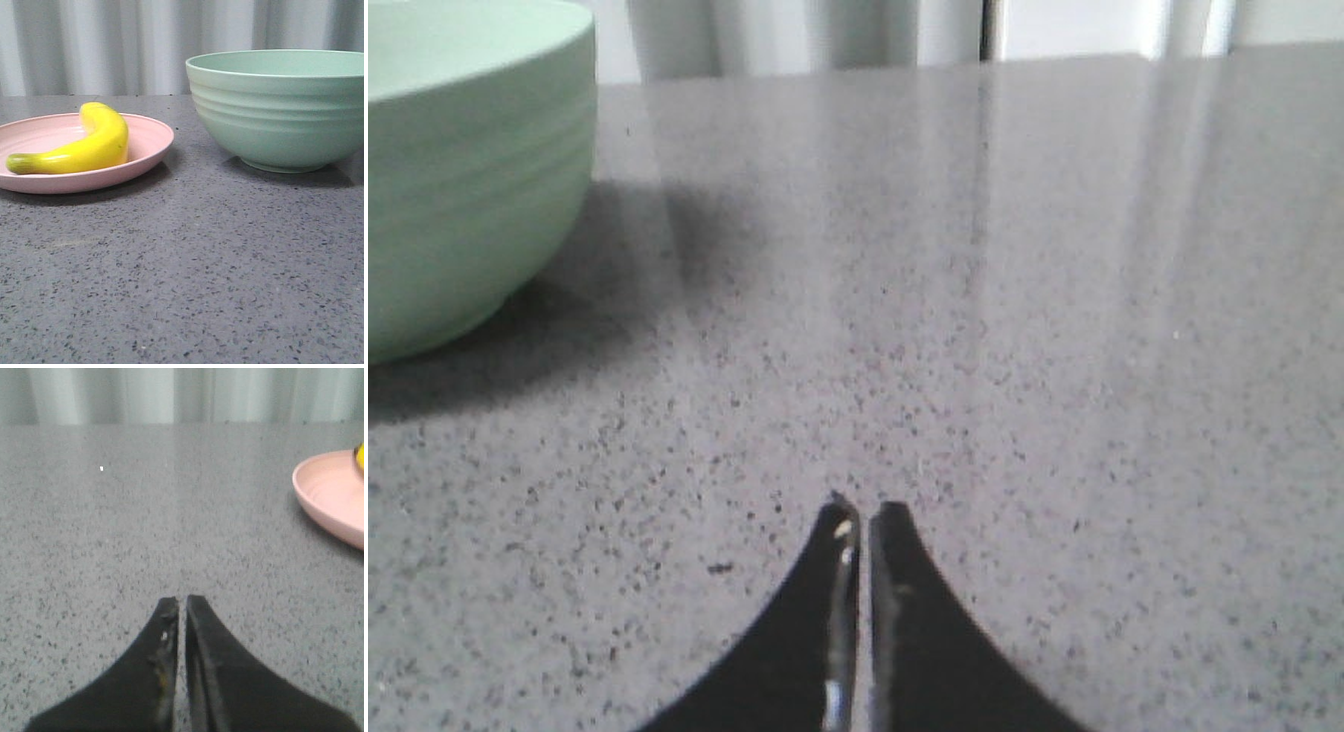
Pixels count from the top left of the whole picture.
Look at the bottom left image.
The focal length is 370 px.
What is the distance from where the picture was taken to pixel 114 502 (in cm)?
34.5

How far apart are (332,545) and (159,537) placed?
0.423ft

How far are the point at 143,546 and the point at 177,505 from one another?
0.077m

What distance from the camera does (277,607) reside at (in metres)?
0.219

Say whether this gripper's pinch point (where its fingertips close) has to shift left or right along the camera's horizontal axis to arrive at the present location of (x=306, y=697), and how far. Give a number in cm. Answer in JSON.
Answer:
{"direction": "right", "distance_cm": 2.1}

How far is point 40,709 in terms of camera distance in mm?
165

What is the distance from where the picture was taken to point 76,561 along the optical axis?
26.2cm

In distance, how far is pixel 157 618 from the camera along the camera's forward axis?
9.7 centimetres

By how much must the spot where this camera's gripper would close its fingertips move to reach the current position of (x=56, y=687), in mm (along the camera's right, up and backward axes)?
(-56, -34, -57)

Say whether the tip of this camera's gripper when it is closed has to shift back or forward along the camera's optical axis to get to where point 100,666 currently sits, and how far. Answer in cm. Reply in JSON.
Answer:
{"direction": "forward", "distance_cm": 6.6}

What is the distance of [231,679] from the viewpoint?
6.8cm

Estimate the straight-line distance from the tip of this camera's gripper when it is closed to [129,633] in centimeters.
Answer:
9.0

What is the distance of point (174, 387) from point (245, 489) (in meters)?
0.300

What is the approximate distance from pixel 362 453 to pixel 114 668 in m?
0.357

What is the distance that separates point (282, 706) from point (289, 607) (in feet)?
0.552

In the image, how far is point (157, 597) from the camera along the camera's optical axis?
0.228 meters

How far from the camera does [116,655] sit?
0.624 feet

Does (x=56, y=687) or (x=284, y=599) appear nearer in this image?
(x=56, y=687)

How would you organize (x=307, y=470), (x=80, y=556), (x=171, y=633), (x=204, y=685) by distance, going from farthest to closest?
(x=307, y=470)
(x=80, y=556)
(x=171, y=633)
(x=204, y=685)

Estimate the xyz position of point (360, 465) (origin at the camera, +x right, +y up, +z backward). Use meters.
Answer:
(0.172, 0.082, -0.361)

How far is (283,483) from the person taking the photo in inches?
15.04

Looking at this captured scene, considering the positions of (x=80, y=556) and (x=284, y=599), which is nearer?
(x=284, y=599)

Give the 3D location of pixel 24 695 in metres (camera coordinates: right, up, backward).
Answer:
(-0.070, -0.065, -0.170)

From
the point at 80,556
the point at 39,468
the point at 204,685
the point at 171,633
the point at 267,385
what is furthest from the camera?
the point at 267,385

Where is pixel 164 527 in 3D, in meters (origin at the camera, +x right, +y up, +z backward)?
(-0.015, 0.018, -0.304)

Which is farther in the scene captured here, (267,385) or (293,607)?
(267,385)

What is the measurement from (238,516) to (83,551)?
13.2 cm
